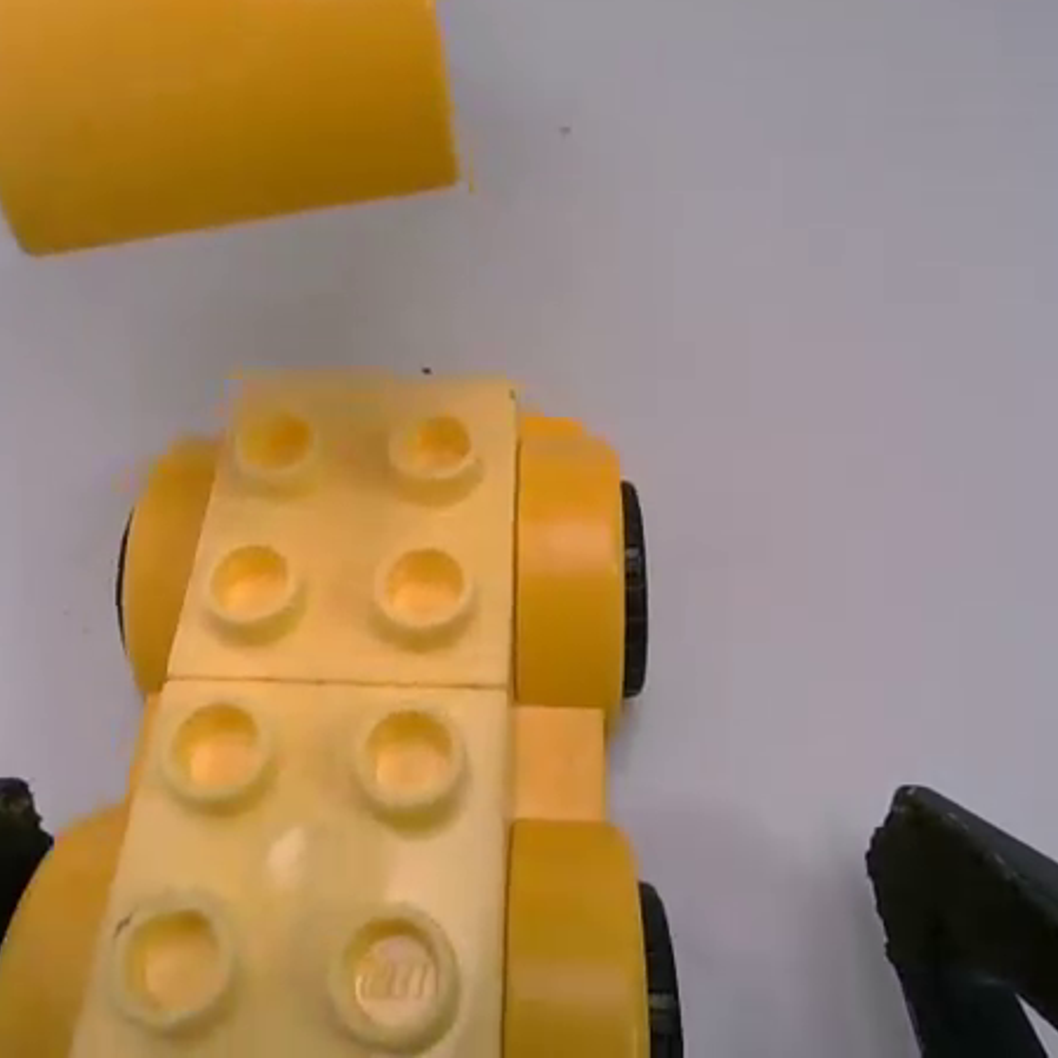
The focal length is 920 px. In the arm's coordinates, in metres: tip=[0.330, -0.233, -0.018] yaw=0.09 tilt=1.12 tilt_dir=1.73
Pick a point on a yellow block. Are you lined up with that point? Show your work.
Yellow block: pixel (166, 78)
Going straight down, the gripper lands at: (456, 835)
Error right in the image ≈ -0.011 m
Error up in the image ≈ 0.031 m
Image right, in the arm's axes = (cos(yaw), sin(yaw)) = (cos(0.09), sin(0.09)) = (0.996, 0.090)
Image up, in the arm's axes = (-sin(yaw), cos(yaw)) = (-0.090, 0.996)
Move = error right × image right + error up × image up = -0.011 × (0.996, 0.090) + 0.031 × (-0.090, 0.996) = (-0.014, 0.030) m
Goal = tip + move = (0.330, -0.233) + (-0.014, 0.030) = (0.316, -0.203) m
Distance to move = √((-0.014)² + 0.030²) = 0.033 m
Lined up (within 0.02 m)? 0.033 ≥ 0.02, so no
